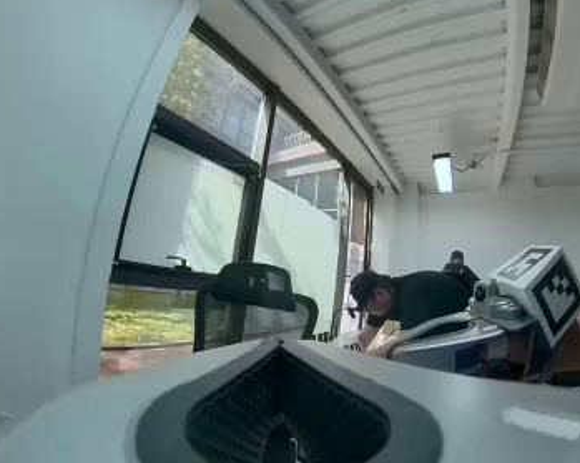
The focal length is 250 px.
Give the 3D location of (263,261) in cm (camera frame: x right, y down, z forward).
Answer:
(-20.6, 23.5, 195.0)

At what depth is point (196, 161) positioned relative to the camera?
4.714ft

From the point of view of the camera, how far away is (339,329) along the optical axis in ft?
9.86

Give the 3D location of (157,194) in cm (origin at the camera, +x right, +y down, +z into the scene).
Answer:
(-70.8, -19.3, 122.8)

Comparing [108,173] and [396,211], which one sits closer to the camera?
[108,173]

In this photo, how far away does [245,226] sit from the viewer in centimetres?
175.0

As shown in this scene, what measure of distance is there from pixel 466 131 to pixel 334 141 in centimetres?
156.6

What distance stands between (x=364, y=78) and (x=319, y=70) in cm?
52.3

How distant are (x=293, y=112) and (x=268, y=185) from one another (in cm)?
81.0

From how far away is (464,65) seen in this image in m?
1.67

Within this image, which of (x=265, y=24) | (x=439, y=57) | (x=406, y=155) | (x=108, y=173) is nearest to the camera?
(x=108, y=173)

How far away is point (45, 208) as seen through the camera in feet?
1.98

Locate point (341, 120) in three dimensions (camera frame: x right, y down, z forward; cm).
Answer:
(53.0, -112.2, 239.2)

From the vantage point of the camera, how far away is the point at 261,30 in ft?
4.77

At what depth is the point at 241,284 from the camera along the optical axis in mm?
974

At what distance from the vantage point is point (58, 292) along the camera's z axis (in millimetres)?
634

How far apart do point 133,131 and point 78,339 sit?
2.598 feet

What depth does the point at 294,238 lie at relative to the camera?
7.529ft

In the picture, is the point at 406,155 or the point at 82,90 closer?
the point at 82,90

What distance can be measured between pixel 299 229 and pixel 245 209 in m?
0.74

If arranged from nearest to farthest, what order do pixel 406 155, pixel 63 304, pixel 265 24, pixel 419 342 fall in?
pixel 419 342
pixel 63 304
pixel 265 24
pixel 406 155

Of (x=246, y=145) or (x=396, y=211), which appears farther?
(x=396, y=211)

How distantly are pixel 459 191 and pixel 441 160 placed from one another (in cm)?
138.3
